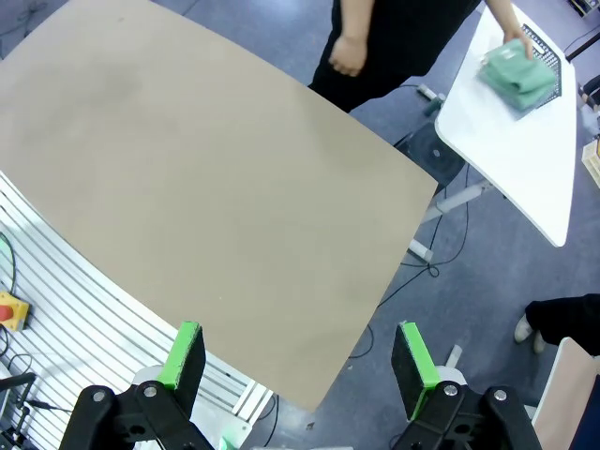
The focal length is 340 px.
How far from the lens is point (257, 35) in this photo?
1816 millimetres

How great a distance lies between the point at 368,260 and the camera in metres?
0.694

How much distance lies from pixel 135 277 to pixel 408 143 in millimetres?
1176

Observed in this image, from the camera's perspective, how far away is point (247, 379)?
0.716 metres

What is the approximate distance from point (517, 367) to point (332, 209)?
1868 millimetres

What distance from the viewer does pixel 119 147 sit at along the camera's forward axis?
63.0 cm

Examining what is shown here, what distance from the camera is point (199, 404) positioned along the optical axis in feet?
2.201

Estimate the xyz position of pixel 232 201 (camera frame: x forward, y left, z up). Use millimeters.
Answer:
(660, 134, 60)

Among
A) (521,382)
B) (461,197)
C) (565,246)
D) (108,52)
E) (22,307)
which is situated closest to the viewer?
(22,307)

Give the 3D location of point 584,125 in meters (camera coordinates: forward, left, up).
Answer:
(2.556, -3.011, 1.129)

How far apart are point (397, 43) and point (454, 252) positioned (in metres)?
1.319

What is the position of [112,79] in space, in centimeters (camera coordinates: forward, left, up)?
(65.9, 44.4, 35.9)

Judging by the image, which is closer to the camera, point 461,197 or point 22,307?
point 22,307

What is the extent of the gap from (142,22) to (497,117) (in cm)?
107.8

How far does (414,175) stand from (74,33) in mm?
986

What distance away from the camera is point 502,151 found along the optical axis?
2.878 feet

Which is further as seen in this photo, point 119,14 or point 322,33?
point 322,33

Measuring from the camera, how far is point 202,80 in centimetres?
70.5

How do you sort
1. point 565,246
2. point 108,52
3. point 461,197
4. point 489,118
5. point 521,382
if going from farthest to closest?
1. point 565,246
2. point 521,382
3. point 461,197
4. point 489,118
5. point 108,52

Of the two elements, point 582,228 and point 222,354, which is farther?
point 582,228

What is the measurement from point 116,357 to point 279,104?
2.264 ft

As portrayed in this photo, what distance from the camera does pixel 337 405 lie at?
4.783ft

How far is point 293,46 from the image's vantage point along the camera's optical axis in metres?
1.848
